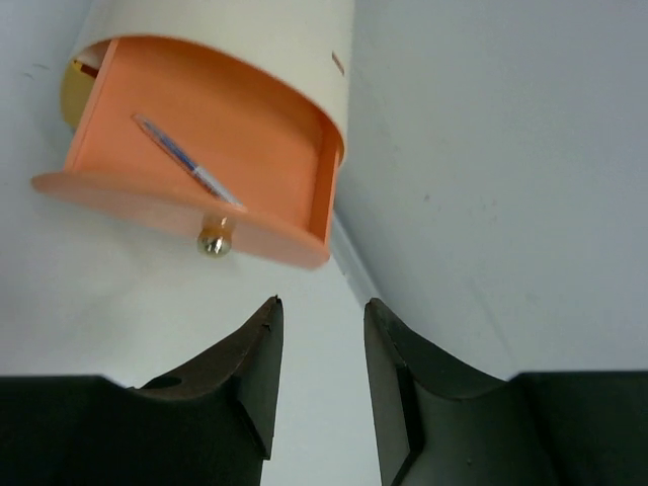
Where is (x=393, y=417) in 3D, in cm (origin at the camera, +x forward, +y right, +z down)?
(8.8, 1.4, 3.8)

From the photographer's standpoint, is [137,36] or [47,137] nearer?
[137,36]

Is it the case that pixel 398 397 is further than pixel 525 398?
Yes

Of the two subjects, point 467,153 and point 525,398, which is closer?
point 525,398

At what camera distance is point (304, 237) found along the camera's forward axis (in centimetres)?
27.1

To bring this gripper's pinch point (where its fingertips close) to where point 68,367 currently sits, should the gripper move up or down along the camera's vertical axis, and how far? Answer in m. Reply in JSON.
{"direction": "down", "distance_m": 0.091}

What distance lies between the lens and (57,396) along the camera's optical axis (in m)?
0.03

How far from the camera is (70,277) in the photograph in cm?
38.6

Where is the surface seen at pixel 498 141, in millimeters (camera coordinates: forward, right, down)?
(442, 186, -119)

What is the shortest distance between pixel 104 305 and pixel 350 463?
0.38 m

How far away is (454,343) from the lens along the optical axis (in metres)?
0.63

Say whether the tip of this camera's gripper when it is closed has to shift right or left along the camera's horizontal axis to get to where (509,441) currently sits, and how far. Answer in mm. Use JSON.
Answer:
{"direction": "right", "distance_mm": 21}

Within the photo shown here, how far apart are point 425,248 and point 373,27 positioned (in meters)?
0.30

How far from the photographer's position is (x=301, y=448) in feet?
1.65

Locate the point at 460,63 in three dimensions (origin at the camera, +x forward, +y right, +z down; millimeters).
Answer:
(429, 140, -200)

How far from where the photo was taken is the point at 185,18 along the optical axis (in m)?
0.24

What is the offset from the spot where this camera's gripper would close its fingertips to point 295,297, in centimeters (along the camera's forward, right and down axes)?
(39.2, -4.6, 4.5)

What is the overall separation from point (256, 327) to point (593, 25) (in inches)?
15.84

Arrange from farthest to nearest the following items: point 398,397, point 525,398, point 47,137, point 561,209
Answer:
point 561,209
point 47,137
point 398,397
point 525,398

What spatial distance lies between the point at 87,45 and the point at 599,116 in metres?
0.42

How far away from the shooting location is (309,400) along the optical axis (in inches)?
20.63

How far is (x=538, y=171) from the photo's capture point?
0.43 m

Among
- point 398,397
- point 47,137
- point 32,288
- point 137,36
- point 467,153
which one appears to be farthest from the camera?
point 467,153

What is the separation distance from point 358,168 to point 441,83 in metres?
0.17

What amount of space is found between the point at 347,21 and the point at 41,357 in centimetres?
41.1

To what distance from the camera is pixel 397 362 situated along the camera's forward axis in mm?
86

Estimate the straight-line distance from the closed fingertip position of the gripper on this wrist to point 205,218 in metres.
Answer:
0.13
